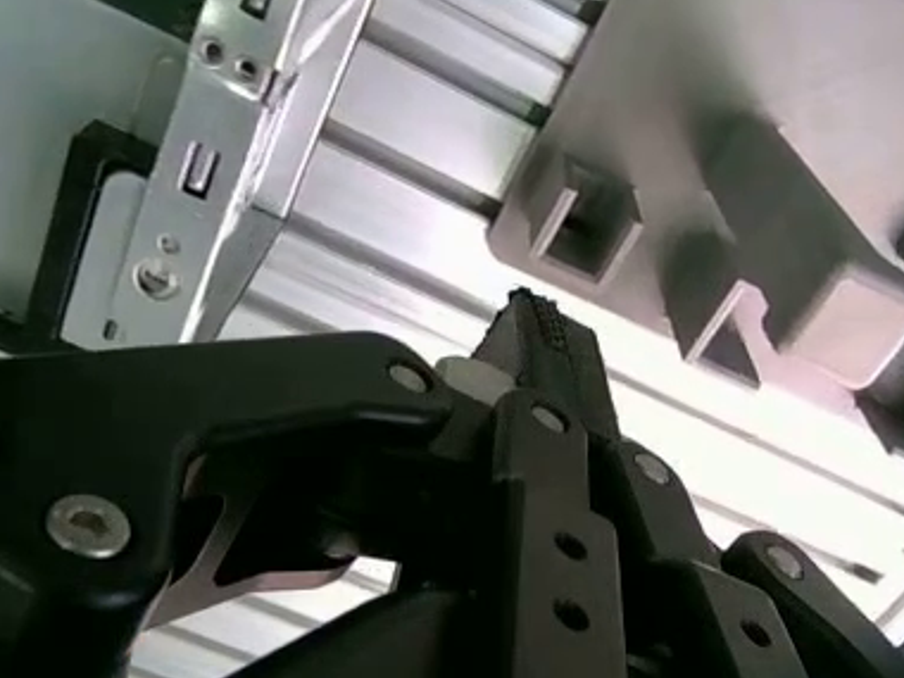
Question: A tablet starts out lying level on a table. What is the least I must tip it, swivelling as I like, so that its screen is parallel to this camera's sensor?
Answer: About 30 deg.

